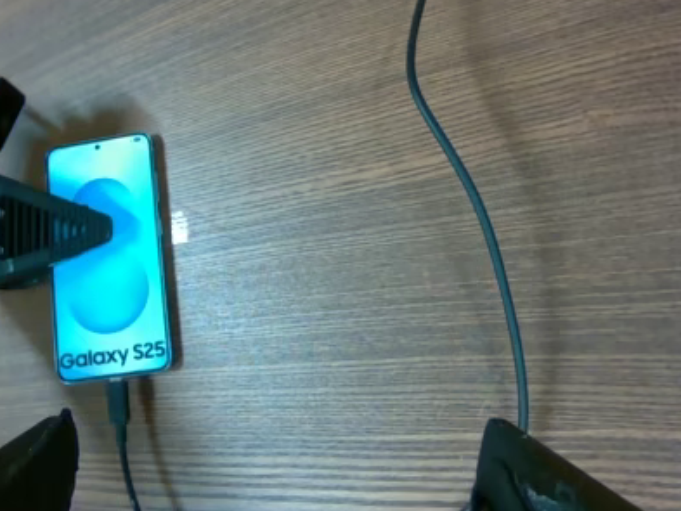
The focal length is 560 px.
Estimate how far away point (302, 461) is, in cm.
28.0
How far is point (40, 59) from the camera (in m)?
0.414
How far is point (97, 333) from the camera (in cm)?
32.7
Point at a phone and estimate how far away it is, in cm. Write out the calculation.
Pixel: (111, 321)
Edges: (95, 141), (116, 377)
Size in the image = √((116 − 95)² + (377 − 141)²) = 237 px
Actual size ≈ 14.4 cm
Depth = focal length × actual size ÷ size in the image = 560 × 14.4 ÷ 237 = 34.0 cm
